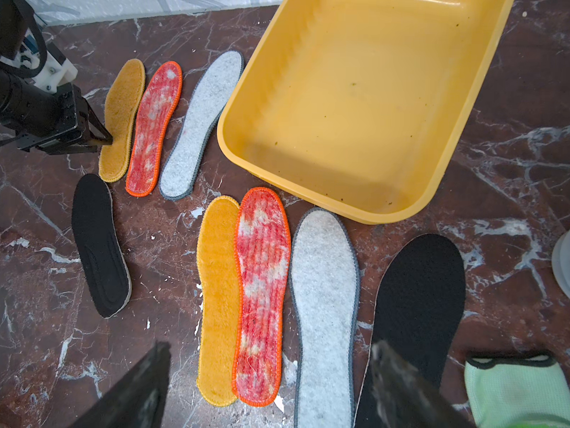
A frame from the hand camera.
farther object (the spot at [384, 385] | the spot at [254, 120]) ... spot at [254, 120]
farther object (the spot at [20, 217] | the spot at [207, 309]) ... spot at [20, 217]
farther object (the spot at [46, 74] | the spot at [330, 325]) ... spot at [46, 74]
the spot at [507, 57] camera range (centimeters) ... 33.0
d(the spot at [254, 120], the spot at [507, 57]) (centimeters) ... 33.6
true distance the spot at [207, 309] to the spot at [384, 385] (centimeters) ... 26.1
